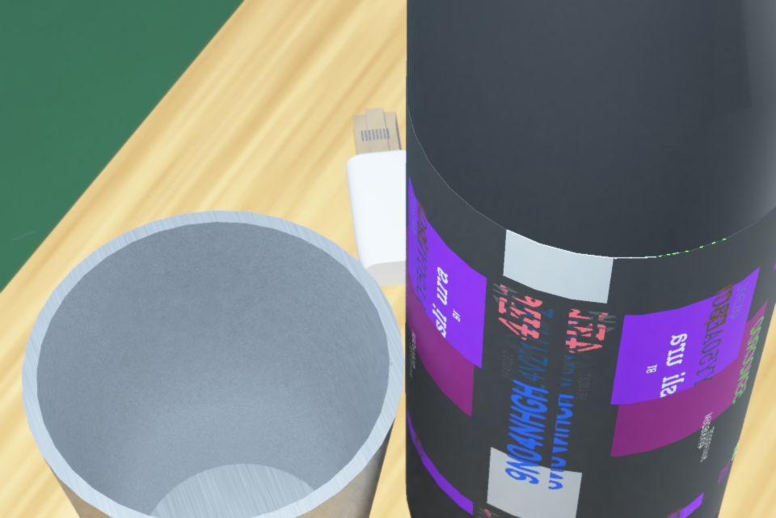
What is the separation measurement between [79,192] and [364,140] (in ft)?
2.038

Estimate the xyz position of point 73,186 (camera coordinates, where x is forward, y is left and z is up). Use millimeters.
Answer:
(1154, 173, 40)

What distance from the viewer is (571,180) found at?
34.5 centimetres

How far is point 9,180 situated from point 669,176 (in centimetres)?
85.5

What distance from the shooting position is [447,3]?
33.8 centimetres

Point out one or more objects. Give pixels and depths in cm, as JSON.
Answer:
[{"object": "plug", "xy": [378, 195], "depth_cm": 53.9}]

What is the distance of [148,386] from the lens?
0.471m

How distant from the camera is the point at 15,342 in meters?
0.529

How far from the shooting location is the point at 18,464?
20.03 inches

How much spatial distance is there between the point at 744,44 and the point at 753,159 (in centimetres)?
2.7

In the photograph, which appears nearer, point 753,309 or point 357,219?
point 753,309

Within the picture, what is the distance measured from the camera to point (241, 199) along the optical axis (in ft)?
1.817

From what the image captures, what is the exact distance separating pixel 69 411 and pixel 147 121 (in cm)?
14.5

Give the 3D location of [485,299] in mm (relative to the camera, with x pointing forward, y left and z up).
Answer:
(386, -18, -8)

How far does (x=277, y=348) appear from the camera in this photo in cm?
46.9

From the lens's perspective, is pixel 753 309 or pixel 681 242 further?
pixel 753 309

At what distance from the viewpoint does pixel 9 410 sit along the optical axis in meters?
0.517

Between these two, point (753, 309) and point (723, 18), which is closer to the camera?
point (723, 18)
